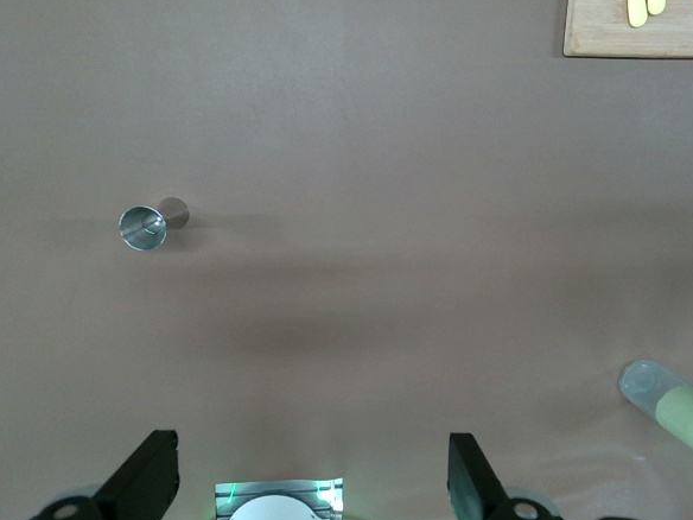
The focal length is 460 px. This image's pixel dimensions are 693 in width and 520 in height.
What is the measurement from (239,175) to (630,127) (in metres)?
0.525

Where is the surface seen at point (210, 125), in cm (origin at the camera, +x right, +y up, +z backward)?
(-16.8, 16.6, -56.6)

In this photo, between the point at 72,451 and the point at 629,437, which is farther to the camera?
the point at 629,437

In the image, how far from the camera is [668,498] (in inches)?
31.27

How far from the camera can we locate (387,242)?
0.627m

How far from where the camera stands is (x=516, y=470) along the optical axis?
748 mm

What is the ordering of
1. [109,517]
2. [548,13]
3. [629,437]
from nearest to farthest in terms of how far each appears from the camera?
[109,517] < [548,13] < [629,437]

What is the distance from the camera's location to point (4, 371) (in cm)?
61.9

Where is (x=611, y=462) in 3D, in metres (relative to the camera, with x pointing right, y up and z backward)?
(0.445, -0.340, -0.762)

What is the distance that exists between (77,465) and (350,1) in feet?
2.431

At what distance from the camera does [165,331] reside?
0.628 m

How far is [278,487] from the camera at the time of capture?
2.337 ft

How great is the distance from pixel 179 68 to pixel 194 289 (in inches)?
10.90

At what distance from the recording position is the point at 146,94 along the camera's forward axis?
54.9cm

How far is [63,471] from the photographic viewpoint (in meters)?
0.668

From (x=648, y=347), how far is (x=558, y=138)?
366mm

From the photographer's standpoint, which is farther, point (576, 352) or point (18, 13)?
point (576, 352)

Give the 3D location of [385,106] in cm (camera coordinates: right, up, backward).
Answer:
(4.8, 19.3, -58.0)

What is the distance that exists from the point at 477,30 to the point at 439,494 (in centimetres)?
69.2

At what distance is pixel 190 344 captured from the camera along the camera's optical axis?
0.636m

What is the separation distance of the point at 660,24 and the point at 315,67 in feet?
1.408

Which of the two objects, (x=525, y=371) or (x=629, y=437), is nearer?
(x=525, y=371)

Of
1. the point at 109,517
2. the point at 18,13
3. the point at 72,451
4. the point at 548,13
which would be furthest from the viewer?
the point at 72,451
